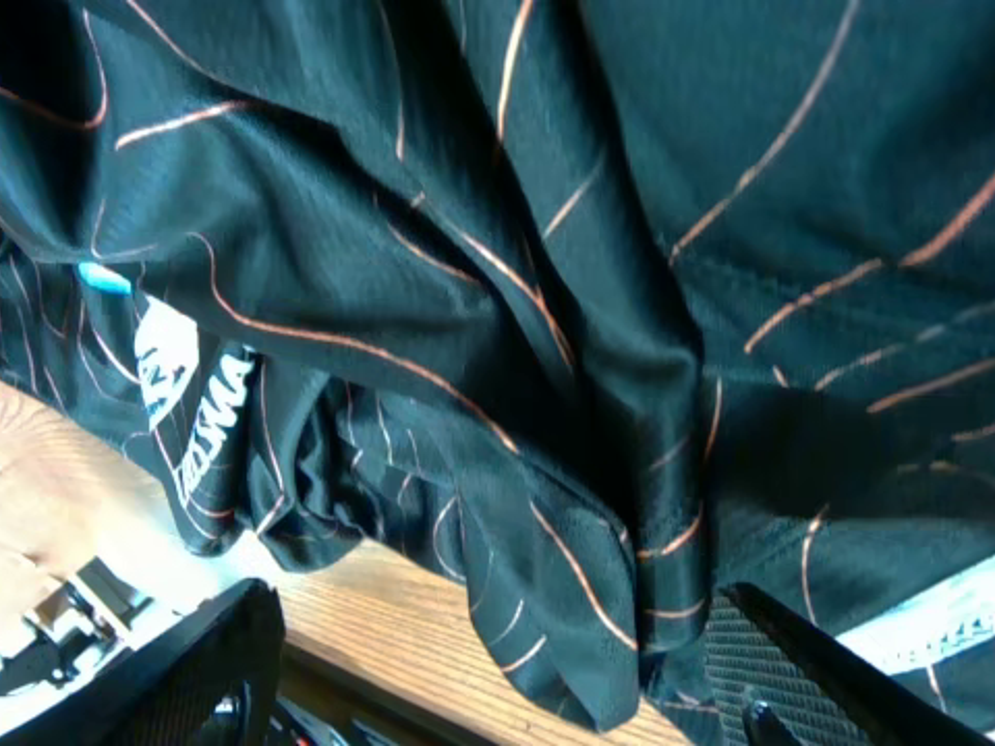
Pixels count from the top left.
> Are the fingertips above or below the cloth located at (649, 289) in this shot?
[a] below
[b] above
a
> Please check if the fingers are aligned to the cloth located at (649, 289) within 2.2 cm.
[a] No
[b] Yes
a
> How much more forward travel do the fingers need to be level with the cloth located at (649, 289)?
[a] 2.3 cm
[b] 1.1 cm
b
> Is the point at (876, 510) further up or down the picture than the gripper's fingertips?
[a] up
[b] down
a
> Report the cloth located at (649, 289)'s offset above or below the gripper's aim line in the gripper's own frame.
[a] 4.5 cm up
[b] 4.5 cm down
a
